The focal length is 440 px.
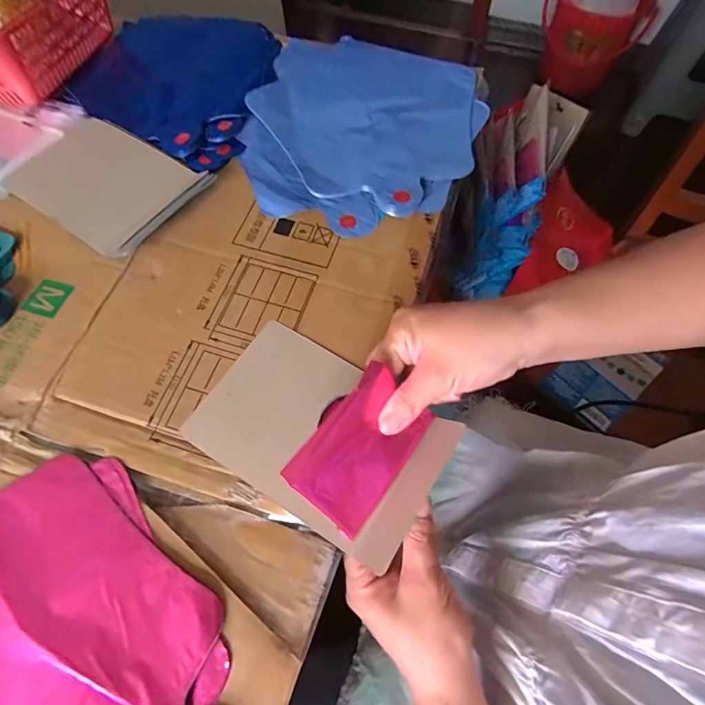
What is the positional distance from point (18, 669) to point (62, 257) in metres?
0.307

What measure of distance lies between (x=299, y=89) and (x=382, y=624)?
20.12 inches

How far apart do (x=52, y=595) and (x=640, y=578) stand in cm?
33.8

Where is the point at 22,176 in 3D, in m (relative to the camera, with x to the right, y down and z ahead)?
(-0.323, -0.172, 0.430)

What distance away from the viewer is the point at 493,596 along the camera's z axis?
0.330 metres

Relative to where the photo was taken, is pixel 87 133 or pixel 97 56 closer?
pixel 87 133

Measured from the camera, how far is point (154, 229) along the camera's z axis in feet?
1.296

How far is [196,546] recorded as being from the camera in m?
0.283

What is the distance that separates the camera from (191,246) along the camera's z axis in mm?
389

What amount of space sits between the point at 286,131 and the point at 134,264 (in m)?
0.206

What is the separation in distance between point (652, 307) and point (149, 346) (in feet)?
1.171

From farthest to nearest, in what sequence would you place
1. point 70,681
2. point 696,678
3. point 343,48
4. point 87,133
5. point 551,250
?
point 551,250 → point 343,48 → point 87,133 → point 70,681 → point 696,678

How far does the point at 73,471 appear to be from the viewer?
12.01 inches

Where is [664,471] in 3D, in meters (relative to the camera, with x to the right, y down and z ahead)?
(0.185, 0.071, 0.256)

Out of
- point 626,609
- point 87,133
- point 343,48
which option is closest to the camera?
point 626,609

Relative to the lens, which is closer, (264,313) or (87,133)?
(264,313)

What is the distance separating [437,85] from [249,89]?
0.670ft

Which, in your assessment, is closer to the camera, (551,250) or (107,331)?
(107,331)

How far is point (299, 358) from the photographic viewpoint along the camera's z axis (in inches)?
13.44

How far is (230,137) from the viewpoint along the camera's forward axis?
444mm

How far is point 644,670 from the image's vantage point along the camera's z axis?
0.659 ft

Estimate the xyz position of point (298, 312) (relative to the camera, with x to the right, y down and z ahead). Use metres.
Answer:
(-0.044, -0.033, 0.360)

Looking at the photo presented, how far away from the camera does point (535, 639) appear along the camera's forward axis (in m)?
0.277
